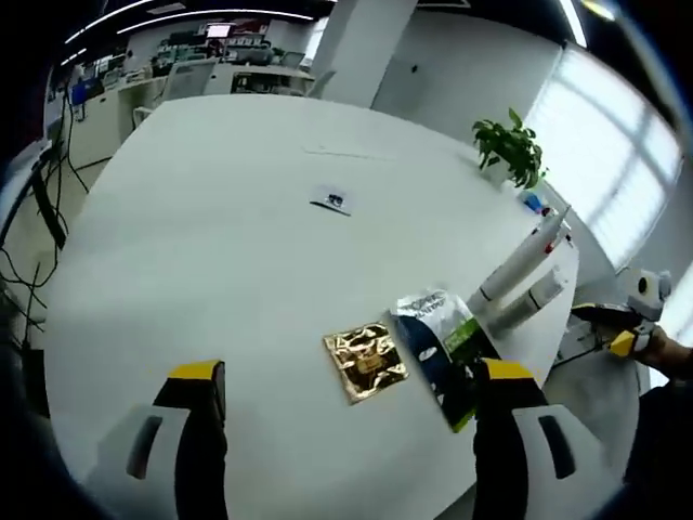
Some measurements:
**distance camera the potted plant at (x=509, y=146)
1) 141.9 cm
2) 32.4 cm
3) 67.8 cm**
3

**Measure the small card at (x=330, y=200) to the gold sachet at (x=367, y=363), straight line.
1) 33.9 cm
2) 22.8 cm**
2

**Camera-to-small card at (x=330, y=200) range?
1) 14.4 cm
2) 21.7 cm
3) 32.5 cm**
3

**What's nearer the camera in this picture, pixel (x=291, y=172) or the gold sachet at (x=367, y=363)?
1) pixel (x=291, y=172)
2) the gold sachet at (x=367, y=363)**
2

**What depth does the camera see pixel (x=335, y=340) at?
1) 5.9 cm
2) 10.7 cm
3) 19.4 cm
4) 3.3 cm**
3

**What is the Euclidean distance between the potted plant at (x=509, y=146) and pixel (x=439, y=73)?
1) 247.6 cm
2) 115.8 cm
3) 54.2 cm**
1

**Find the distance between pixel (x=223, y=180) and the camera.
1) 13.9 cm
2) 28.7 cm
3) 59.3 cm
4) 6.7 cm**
2

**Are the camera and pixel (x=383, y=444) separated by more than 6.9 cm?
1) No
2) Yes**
2

